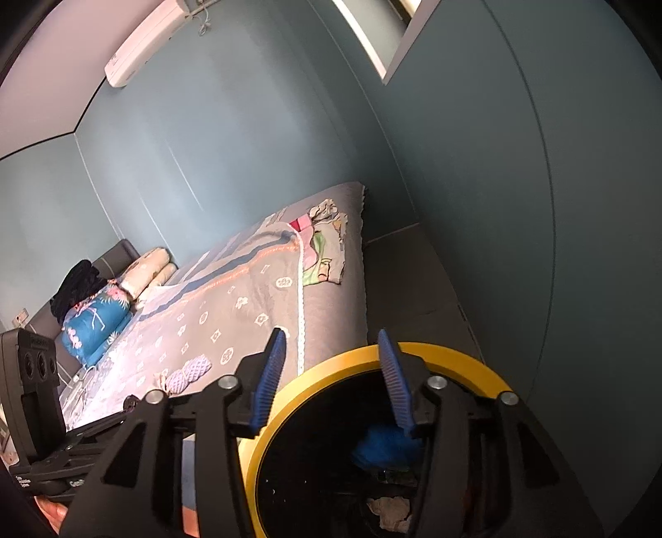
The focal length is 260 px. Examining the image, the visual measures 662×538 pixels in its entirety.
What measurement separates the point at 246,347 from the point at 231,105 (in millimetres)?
1630

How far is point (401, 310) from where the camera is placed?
3.543 ft

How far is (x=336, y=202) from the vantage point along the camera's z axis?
3.943 feet

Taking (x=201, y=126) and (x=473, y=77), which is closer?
(x=473, y=77)

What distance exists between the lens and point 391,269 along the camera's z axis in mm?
1376

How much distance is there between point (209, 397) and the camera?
72mm

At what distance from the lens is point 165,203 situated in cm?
179.2

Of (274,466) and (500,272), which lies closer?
(274,466)

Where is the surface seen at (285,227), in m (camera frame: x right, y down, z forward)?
(-0.172, -0.148, 0.899)

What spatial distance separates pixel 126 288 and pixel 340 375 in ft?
6.46

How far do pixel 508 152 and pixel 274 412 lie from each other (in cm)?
36.6

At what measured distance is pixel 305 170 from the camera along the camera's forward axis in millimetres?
1582

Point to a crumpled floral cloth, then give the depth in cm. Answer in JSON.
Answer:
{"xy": [325, 251], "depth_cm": 71.1}

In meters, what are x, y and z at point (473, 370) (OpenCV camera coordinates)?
(0.123, 0.090, 0.187)

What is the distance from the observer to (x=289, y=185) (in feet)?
5.40

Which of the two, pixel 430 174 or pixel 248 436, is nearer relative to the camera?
pixel 248 436

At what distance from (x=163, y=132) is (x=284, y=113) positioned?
104.2 centimetres

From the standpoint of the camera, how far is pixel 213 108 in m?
1.38
